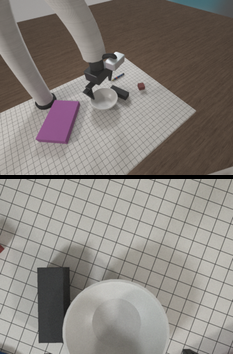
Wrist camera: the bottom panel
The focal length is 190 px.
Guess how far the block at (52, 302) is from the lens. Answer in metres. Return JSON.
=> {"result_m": 0.228}
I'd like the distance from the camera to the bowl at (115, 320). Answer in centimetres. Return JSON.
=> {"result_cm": 25.2}
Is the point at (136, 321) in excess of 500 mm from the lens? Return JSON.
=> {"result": false}
